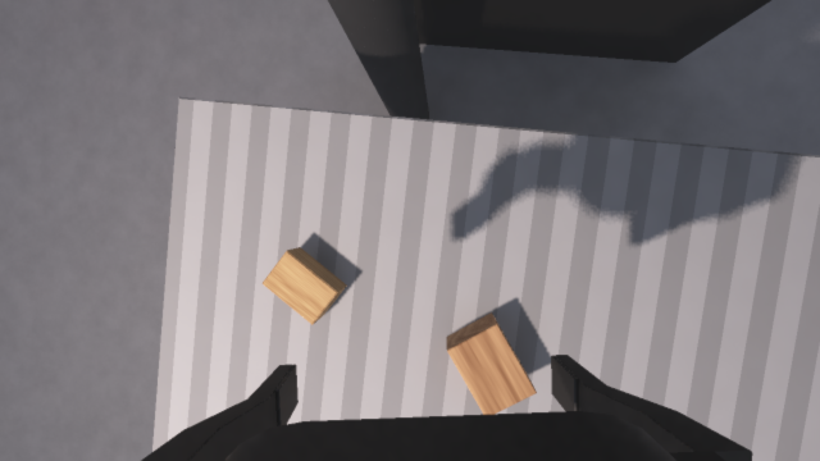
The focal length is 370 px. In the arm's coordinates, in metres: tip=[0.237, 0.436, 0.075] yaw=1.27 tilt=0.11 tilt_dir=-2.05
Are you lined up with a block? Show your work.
Block: at (490, 365)
Spot straight below the gripper: (432, 305)
Error right in the picture ≈ 0.038 m
Error up in the picture ≈ -0.033 m
Picture right, in the arm's axes = (cos(yaw), sin(yaw)) = (cos(1.27), sin(1.27)) = (0.296, 0.955)
Picture up, in the arm's axes = (-sin(yaw), cos(yaw)) = (-0.955, 0.296)
Move = error right × picture right + error up × picture up = 0.038 × (0.296, 0.955) + (-0.033) × (-0.955, 0.296) = (0.043, 0.027) m
Goal = tip + move = (0.237, 0.436) + (0.043, 0.027) = (0.280, 0.463) m
Length of the move = √(0.043² + 0.027²) = 0.051 m
Lined up (within 0.02 m)? 0.051 ≥ 0.02, so no
